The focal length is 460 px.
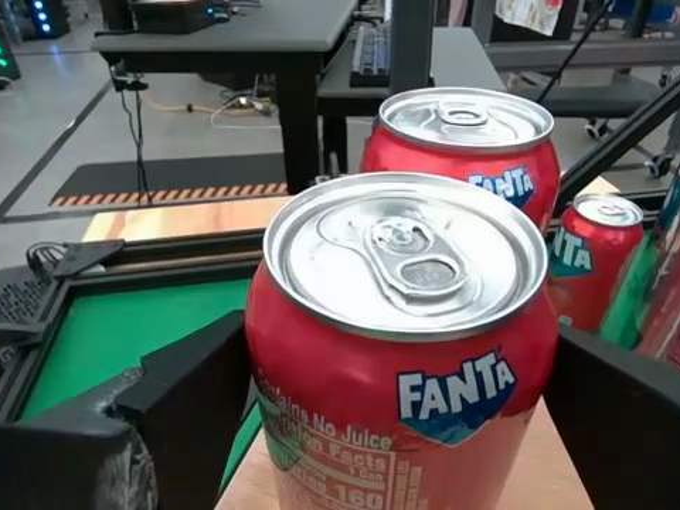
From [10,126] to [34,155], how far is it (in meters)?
0.62

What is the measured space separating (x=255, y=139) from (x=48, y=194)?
1190mm

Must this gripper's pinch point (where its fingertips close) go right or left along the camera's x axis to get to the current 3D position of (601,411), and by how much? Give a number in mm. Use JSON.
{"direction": "right", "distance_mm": 34}

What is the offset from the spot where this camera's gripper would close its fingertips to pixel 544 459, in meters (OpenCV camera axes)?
(0.067, 0.060, 0.067)

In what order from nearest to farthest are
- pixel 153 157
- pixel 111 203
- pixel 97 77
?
pixel 111 203
pixel 153 157
pixel 97 77

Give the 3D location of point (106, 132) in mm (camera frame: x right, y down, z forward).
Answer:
(-1548, -814, 3081)

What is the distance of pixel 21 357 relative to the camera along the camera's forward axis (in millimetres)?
406

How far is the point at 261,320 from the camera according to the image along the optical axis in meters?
0.09

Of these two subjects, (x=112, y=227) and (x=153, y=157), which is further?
(x=153, y=157)

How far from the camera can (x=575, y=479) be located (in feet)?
0.56

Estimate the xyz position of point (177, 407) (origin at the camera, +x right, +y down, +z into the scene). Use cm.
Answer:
(-2.5, 2.3, 7.0)

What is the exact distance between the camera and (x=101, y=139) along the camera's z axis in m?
2.99

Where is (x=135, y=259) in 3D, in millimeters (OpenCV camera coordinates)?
(-234, 6, 530)

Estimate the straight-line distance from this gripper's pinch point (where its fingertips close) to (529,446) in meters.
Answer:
0.11

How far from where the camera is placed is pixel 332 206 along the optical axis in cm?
9.7

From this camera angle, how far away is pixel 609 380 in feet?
0.26

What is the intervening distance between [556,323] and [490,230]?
0.075 ft

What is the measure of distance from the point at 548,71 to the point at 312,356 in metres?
2.38

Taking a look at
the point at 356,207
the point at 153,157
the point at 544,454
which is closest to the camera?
the point at 356,207

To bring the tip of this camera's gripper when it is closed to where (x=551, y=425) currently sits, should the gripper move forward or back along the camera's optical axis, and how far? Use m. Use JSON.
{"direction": "forward", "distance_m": 0.078}

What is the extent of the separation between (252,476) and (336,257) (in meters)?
0.13

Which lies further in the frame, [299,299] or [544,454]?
[544,454]

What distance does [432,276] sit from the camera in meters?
0.08

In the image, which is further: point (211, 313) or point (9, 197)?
point (9, 197)

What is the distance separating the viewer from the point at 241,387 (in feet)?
0.32

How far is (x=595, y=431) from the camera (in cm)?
8.2

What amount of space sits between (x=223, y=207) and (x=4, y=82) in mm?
4450
